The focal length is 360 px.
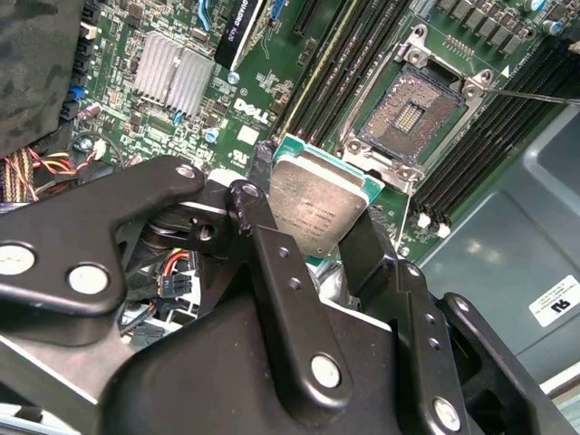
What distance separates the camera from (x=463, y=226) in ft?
0.97

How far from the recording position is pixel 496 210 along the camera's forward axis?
0.27m

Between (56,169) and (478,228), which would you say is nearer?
(56,169)

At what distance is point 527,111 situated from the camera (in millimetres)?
246

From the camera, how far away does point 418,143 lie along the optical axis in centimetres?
26.4

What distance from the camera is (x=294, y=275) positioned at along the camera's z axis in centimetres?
7.8

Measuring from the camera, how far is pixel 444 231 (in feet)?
0.94

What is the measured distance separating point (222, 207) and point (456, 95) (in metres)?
0.21

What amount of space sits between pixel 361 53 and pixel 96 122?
197 millimetres

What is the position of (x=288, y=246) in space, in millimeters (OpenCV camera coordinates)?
(0, 8, 86)

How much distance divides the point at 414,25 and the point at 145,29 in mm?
172

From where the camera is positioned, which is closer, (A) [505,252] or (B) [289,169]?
(B) [289,169]

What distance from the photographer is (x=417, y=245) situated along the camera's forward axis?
1.045 ft

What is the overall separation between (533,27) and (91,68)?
0.951 ft

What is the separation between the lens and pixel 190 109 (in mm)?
254

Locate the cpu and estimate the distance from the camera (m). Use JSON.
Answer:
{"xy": [319, 204], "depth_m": 0.146}

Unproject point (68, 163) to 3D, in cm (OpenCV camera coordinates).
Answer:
(-15.8, -3.7, 25.4)
